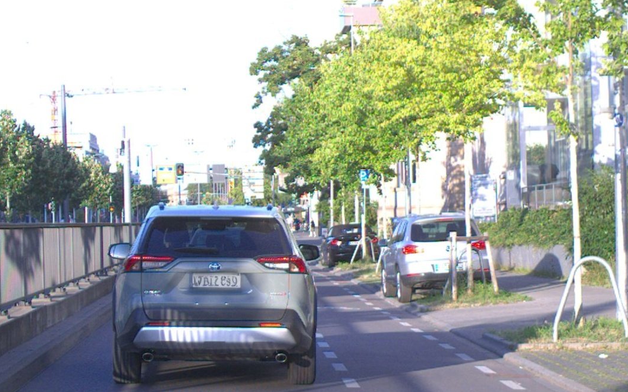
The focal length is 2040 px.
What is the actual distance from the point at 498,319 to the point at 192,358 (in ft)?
44.3

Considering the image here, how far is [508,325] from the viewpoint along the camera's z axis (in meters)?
28.5

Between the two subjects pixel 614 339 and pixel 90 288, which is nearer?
pixel 614 339

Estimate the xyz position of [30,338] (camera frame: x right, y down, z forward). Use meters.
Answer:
(-2.97, 1.49, 21.21)

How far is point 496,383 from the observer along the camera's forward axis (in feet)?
63.1

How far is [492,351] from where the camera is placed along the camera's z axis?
78.1 feet

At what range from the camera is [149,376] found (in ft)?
58.6

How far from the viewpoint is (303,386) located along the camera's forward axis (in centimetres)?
1819

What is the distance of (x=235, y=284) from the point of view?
57.1 ft

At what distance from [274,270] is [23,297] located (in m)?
5.51

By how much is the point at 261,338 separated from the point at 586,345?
7.06 meters

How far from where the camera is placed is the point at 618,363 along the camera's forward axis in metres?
21.0

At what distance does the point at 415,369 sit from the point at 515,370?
3.89 feet

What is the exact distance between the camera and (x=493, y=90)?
3510cm

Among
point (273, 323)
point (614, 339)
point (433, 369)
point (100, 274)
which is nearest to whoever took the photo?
point (273, 323)

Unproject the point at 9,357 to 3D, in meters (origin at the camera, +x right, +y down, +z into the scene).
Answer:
(-2.91, 1.54, 19.41)

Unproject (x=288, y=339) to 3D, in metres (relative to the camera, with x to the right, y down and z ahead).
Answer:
(-0.22, 1.21, 17.32)

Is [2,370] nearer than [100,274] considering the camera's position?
Yes

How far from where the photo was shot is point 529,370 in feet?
69.5

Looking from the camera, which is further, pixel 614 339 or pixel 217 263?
pixel 614 339

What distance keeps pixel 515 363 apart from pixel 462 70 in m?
13.7

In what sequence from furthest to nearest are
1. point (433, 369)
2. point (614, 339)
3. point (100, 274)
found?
point (100, 274)
point (614, 339)
point (433, 369)

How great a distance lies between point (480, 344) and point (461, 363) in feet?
11.4
